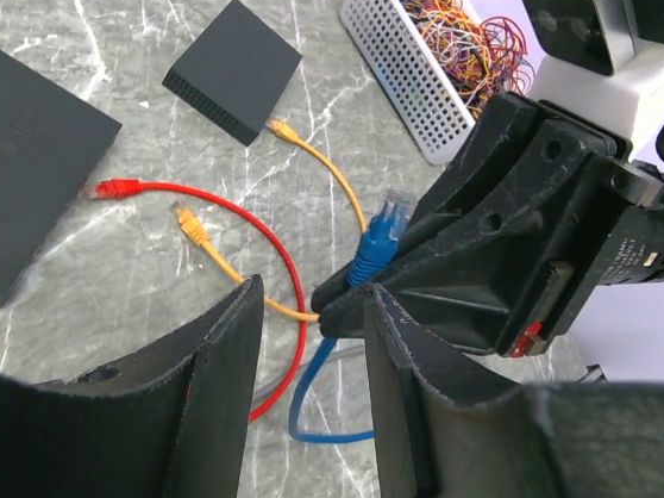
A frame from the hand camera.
(1) How much left-right adjustment before the fingers are lined up with the red plug at (114, 187)? I need it in centimeters. Reply in plain English.
Solution: The TCP must translate sideways to align with the red plug at (114, 187), by 16 centimetres to the left.
(2) How far should I advance the hand so its fingertips are level with the red plug at (114, 187)? I need it in centimeters. Reply in plain English.
Solution: Ignoring sideways offset, the red plug at (114, 187) is ahead of the fingertips along the gripper's axis by 17 centimetres.
